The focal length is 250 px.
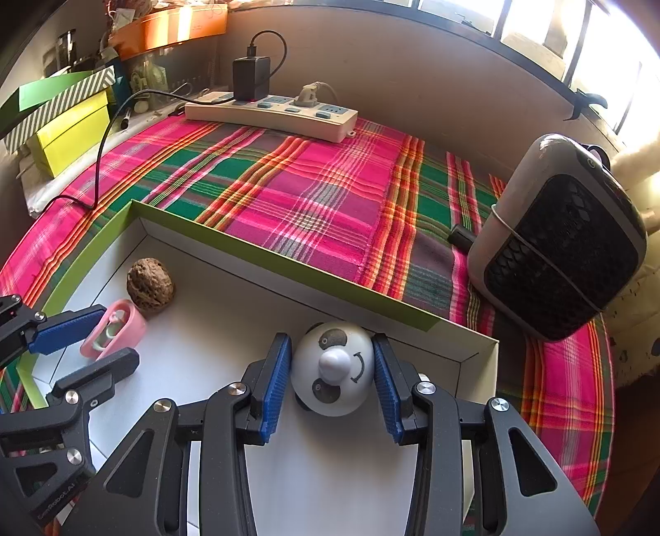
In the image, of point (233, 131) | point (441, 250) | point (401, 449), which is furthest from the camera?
point (233, 131)

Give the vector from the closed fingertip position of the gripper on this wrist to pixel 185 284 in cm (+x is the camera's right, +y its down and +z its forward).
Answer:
(-8.9, -3.2, 0.9)

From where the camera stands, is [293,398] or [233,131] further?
[233,131]

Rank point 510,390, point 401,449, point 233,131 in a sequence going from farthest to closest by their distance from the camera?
point 233,131 → point 510,390 → point 401,449

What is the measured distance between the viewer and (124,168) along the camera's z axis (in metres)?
0.205

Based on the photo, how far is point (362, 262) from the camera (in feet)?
0.554

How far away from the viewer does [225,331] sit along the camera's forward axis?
12.7 centimetres

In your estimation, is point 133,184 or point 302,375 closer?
point 302,375

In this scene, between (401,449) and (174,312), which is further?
(174,312)

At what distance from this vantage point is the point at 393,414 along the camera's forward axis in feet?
0.235

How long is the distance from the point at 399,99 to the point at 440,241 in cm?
30.6

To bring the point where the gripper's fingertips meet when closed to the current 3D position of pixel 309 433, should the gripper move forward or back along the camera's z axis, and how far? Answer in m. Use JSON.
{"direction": "back", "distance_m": 0.025}

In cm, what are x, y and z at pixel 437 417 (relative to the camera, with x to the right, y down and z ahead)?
(3.3, 4.2, 6.2)

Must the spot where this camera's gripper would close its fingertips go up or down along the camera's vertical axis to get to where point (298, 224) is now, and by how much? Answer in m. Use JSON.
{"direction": "up", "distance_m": 0.075}

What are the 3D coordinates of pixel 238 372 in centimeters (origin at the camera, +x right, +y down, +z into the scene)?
(-4.5, 4.8, 11.6)

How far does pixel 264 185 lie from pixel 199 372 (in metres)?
0.155

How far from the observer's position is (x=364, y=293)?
0.114 m

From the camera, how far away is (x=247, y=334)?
128 mm

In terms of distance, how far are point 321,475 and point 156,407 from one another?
80 mm

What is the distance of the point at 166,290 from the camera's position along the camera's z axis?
11.7 cm

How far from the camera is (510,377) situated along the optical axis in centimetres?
13.2

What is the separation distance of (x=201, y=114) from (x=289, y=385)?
1.209 feet

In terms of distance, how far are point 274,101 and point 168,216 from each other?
25.7 cm

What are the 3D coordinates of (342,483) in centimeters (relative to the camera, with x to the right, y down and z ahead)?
(0.7, 9.8, 9.1)

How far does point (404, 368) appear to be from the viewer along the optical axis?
9.0cm

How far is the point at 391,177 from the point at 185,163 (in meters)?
0.216

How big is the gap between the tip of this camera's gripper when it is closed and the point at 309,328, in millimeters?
15
